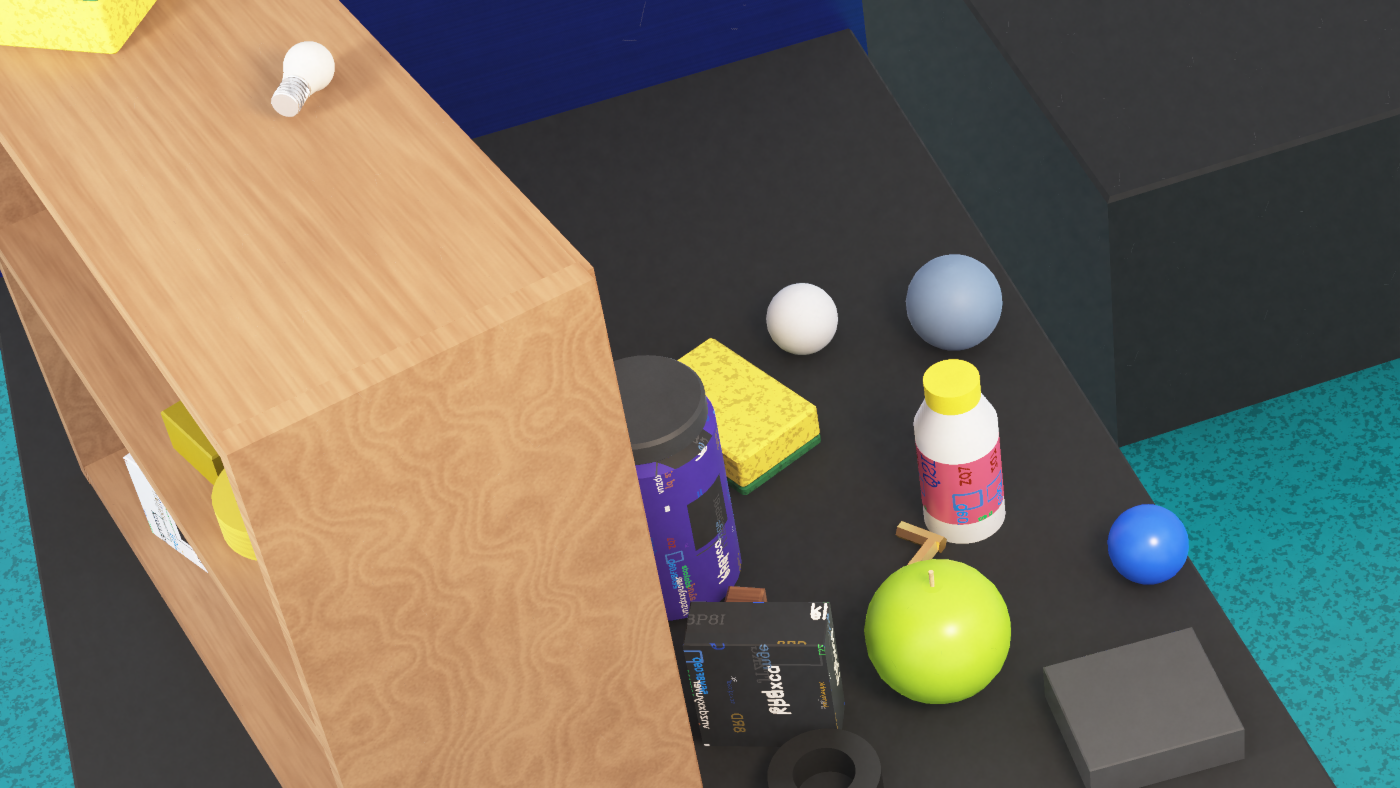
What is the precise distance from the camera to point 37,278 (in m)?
1.461

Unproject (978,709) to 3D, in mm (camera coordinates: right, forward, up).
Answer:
(145, 1405, -164)

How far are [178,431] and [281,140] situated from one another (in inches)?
7.14

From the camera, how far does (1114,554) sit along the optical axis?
4.715 feet

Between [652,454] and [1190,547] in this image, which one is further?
[1190,547]

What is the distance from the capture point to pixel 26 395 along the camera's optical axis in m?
1.696

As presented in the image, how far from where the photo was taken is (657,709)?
1282 mm

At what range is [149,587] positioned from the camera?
155.5cm

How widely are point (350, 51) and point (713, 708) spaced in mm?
386

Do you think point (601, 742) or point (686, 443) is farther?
point (686, 443)

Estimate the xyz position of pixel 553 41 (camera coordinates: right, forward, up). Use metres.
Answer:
(-0.098, 1.802, 0.235)

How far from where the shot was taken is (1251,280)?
2.466 meters

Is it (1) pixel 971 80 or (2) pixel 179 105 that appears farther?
(1) pixel 971 80

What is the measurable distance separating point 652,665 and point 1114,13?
1.439 m

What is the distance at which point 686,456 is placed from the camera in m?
1.404

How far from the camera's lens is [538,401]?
44.57 inches

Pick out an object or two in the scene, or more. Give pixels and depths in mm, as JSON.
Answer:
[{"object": "ball", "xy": [802, 319], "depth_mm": 1596}, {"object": "sponge", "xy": [753, 416], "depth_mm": 1550}]

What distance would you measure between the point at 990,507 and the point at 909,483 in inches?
2.63
